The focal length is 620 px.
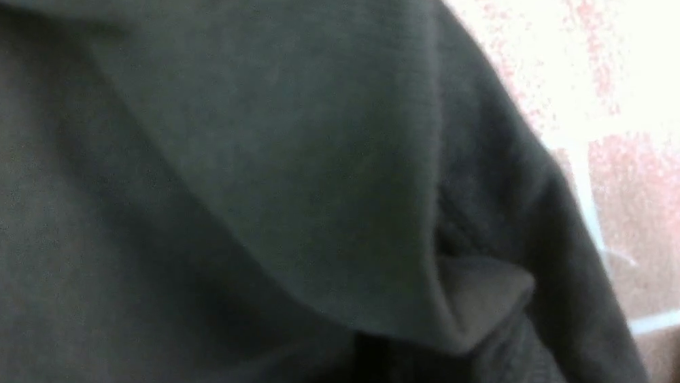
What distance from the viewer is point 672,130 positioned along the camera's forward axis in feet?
0.36

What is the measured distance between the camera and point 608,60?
4.18 inches

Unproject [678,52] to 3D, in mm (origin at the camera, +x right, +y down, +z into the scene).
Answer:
(56, -23, 106)

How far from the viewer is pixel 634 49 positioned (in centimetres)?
10.6

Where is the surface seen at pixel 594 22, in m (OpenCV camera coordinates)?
(0.042, -0.028, 0.105)

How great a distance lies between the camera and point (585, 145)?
109 mm

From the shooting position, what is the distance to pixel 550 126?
0.11 m

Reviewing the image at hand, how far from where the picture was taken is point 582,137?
4.29 inches

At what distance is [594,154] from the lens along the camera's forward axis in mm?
110

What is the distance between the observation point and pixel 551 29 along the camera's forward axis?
105 millimetres

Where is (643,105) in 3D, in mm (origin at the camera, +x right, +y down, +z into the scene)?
(51, -15, 108)

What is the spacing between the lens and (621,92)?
0.11 meters
